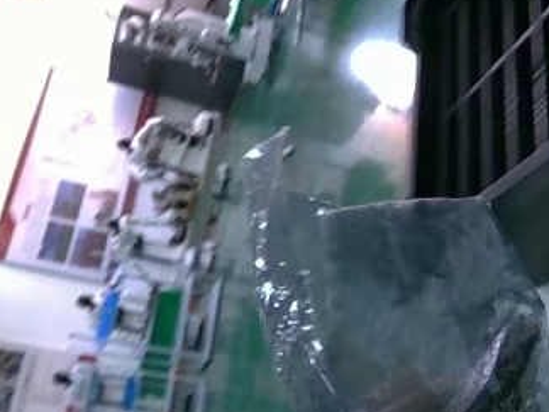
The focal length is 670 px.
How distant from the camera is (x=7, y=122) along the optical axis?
8.315 m

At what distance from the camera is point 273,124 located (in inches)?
251.67

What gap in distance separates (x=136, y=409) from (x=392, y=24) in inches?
177.18

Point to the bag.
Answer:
(368, 311)

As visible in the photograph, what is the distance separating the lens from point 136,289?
22.901 feet

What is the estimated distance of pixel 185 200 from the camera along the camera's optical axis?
499.0cm

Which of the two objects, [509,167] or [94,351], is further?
[94,351]

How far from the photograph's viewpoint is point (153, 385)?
652.3 cm

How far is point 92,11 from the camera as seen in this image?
9078 mm

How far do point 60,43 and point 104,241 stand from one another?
2.658m

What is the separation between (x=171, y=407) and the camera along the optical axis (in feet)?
21.388

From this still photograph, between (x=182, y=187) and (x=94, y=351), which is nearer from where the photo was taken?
(x=182, y=187)

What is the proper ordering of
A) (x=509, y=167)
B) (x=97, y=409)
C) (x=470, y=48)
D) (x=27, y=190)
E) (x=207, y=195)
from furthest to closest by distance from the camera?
(x=27, y=190), (x=97, y=409), (x=207, y=195), (x=470, y=48), (x=509, y=167)

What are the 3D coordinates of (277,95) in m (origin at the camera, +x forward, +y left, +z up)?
(6.536, -0.035, 1.051)

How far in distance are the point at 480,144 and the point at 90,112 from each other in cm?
847.0

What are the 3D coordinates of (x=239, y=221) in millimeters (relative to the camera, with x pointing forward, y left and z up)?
(6909, 348, -167)

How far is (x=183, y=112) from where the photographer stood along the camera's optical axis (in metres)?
8.948

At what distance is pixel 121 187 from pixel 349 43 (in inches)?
184.41
